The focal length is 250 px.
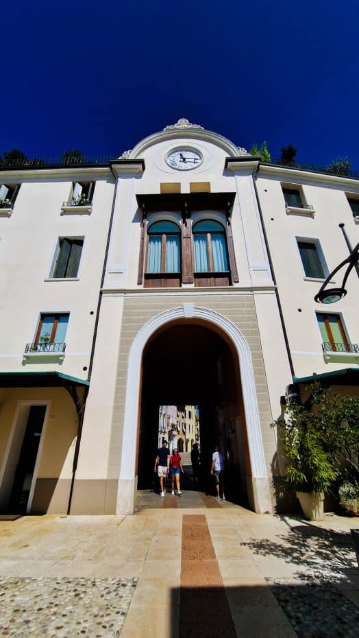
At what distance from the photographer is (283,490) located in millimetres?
6941

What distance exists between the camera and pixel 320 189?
513 inches

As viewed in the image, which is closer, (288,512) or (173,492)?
(288,512)

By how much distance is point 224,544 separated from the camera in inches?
190

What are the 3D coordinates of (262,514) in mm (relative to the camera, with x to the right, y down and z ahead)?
(2213, 5226, 6766)

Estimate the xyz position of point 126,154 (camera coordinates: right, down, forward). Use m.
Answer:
(-2.78, -8.59, 13.20)

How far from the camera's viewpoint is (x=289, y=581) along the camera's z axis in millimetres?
3480

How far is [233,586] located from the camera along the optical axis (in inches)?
134

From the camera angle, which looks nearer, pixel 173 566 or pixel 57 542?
pixel 173 566

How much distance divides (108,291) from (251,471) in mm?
7590

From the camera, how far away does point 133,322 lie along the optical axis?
360 inches

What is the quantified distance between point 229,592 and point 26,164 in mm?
17868

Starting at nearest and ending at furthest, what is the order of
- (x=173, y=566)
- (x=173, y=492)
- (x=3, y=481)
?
(x=173, y=566), (x=3, y=481), (x=173, y=492)

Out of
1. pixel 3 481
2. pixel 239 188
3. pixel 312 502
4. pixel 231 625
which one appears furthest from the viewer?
pixel 239 188

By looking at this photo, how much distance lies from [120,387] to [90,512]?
10.8 feet

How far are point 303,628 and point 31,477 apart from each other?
849 cm

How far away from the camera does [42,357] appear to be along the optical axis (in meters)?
8.71

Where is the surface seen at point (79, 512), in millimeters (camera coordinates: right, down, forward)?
(-2720, 5246, 6840)

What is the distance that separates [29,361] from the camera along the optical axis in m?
8.70

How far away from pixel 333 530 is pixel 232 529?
7.25 feet

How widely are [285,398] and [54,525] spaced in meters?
6.99

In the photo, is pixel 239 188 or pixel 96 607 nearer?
pixel 96 607

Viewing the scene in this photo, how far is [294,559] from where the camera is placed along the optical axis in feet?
13.6
